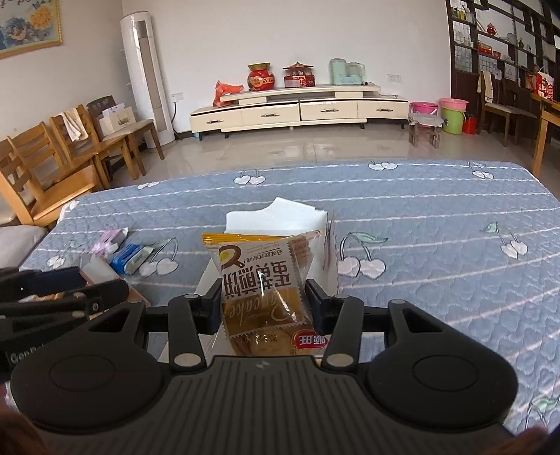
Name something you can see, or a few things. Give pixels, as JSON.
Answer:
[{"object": "white box", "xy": [280, 217]}]

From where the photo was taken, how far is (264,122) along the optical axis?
2229 millimetres

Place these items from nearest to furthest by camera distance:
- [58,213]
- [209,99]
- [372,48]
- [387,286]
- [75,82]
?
[387,286] → [58,213] → [75,82] → [372,48] → [209,99]

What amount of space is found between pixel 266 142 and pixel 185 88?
106.8cm

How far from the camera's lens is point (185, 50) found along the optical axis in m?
2.037

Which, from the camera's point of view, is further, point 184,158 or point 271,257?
point 184,158

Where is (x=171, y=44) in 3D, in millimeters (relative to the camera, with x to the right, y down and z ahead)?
(-987, -1775, 1995)

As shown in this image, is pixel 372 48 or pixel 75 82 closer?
pixel 75 82

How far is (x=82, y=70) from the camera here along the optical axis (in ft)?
5.092

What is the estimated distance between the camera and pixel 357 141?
1976 millimetres

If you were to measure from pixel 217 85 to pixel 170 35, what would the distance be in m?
0.769

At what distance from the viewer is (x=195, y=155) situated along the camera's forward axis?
212.7cm

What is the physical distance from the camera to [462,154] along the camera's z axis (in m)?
1.562

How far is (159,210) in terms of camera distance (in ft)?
1.493

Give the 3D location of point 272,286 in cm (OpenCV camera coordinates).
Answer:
(0.0, 2.9, 11.8)

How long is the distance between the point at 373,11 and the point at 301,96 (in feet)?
3.738

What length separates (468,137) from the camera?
188.0cm

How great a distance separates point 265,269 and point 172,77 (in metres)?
2.773
